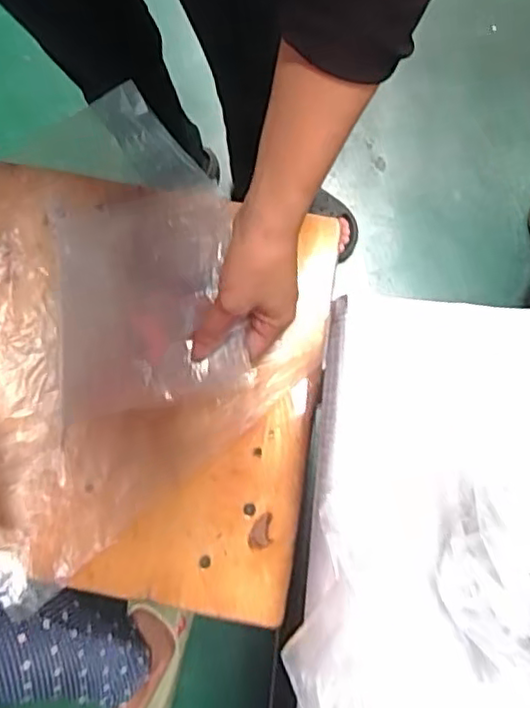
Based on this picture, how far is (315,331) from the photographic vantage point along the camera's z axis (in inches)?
19.42

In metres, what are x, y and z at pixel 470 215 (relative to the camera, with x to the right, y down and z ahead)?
(0.375, -0.257, 1.109)

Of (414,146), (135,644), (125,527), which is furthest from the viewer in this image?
(414,146)

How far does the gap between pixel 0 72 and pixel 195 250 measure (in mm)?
998

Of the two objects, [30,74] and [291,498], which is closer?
[291,498]

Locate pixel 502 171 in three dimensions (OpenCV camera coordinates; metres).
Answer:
(0.454, -0.351, 1.142)

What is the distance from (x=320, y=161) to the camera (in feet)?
1.145

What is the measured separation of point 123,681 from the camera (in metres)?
0.851

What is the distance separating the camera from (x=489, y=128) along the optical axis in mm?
1173

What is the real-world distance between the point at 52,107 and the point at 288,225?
1.040 m

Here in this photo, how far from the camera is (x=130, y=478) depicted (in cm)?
48.6

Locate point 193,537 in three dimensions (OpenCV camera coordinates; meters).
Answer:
(-0.050, 0.123, 0.484)

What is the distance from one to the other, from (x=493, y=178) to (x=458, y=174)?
7.0 cm

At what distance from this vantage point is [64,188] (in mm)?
505

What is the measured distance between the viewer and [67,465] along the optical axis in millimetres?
490

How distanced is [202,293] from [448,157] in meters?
0.861

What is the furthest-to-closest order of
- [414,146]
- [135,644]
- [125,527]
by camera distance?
[414,146], [135,644], [125,527]

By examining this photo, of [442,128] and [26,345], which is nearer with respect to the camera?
[26,345]

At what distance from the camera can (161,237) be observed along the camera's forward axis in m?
0.474

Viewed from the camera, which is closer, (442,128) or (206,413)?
(206,413)

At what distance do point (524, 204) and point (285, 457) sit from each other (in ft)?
2.852

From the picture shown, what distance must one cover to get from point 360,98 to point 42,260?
0.296 m

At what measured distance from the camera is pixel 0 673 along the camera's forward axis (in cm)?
67.6
